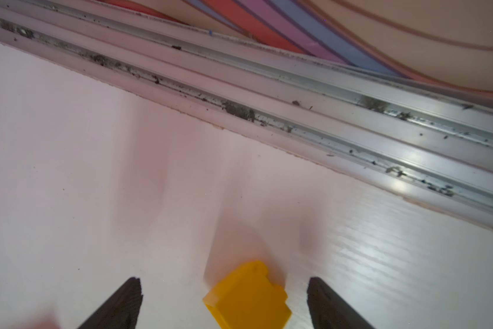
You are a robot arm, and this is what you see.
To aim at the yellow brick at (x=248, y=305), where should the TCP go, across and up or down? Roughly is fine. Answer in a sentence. To center the yellow brick at (x=248, y=305) on the tool axis, the gripper moves 15 mm to the right and 11 mm down.
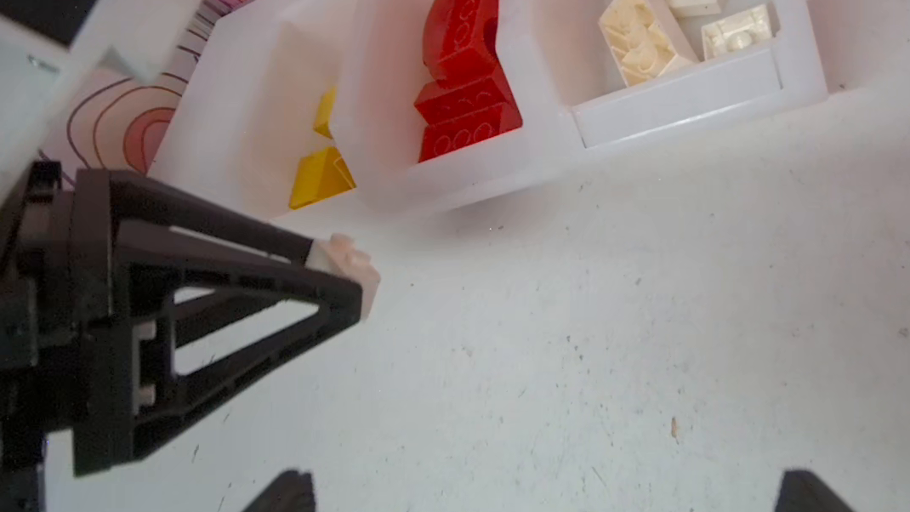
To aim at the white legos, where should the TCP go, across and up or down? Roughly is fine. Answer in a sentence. To center the white legos on the tool axis, the gripper moves 82 mm to the right and 27 mm up.
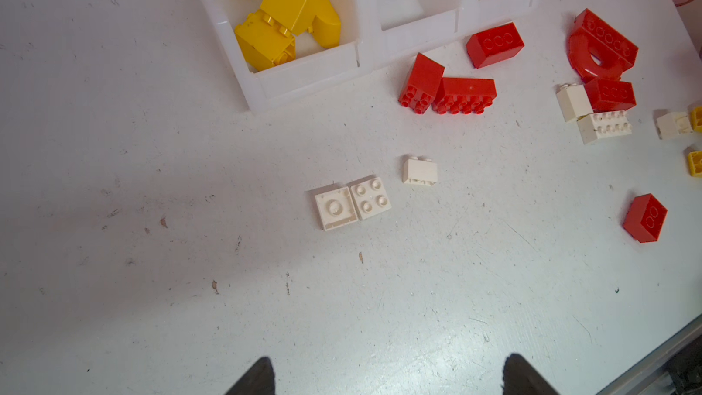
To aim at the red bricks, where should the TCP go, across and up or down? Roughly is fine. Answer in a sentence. To center the red bricks on the tool axis, the gripper moves 65 mm to the right and 56 mm up.
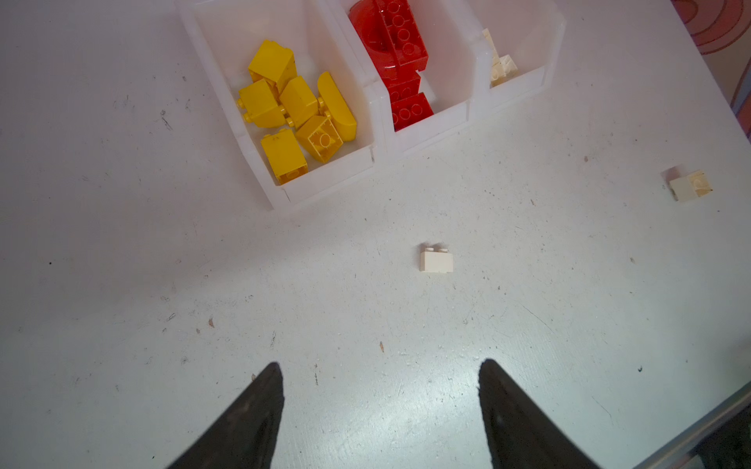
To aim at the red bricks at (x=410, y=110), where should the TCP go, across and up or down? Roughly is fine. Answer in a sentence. To center the red bricks at (x=410, y=110) on the tool axis, the gripper moves 41 mm to the right and 67 mm up.
